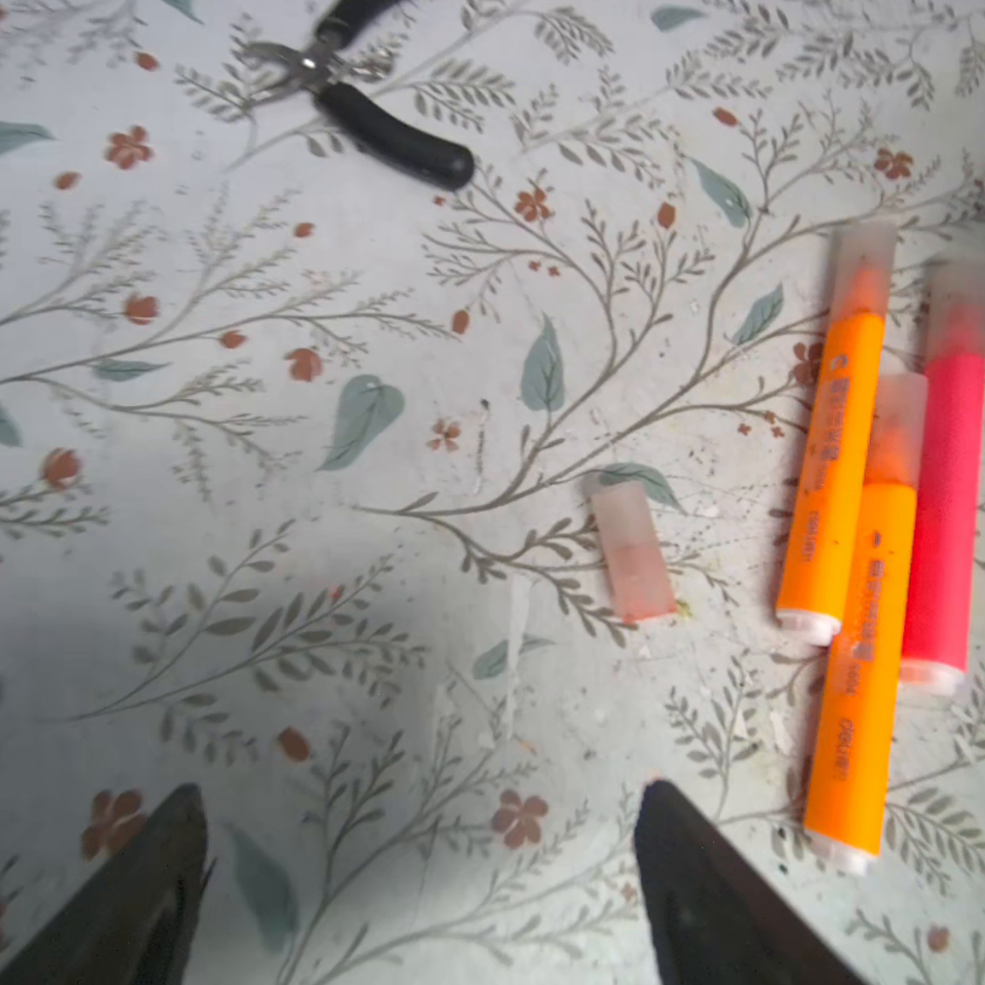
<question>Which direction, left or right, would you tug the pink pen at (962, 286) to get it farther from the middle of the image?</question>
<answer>Right.</answer>
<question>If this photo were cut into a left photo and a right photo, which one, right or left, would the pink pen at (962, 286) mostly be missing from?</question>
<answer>Left.</answer>
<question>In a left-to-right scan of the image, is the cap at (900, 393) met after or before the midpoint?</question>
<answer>After.</answer>
